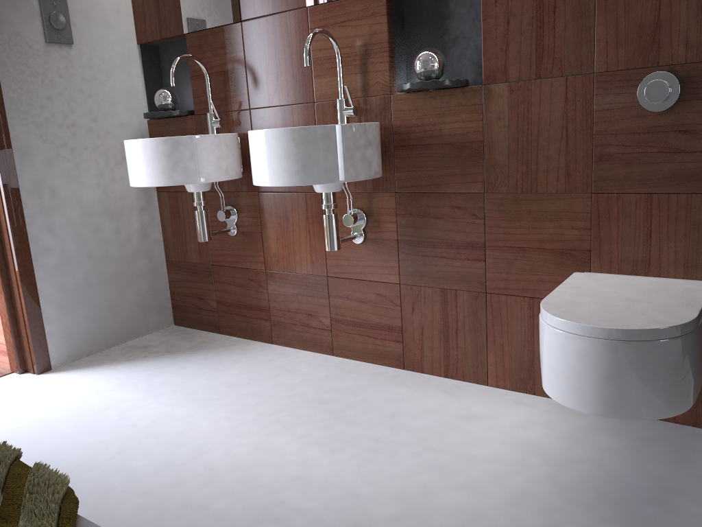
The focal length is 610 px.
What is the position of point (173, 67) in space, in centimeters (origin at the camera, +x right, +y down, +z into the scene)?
(-65, -71, 222)

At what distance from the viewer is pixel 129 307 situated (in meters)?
2.69

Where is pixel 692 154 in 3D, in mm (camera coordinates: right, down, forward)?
(854, -272, 1519)

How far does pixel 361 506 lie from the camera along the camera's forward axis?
1402 mm

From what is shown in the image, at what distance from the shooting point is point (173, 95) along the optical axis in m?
2.54

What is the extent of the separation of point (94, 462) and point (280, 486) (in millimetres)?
565

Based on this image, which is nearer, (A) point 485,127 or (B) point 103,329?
(A) point 485,127

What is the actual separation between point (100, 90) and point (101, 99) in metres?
0.04

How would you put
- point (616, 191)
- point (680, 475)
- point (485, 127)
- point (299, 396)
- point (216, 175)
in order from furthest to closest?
point (216, 175) → point (299, 396) → point (485, 127) → point (616, 191) → point (680, 475)

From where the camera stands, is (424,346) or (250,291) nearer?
(424,346)

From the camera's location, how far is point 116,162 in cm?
258

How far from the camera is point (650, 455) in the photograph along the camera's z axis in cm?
153

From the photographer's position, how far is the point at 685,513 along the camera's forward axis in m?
1.30

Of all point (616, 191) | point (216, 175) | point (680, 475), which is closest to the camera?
point (680, 475)

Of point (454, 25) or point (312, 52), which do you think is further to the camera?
point (312, 52)

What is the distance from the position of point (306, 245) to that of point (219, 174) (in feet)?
1.36

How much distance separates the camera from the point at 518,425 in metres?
1.73

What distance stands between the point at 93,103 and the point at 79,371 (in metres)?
1.08

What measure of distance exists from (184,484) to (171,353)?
1040mm

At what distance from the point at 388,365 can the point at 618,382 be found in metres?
1.08

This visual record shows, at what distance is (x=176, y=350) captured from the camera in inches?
100

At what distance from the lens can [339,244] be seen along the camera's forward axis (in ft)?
6.65

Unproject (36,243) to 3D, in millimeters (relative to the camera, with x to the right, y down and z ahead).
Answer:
(-1204, -75, 2329)
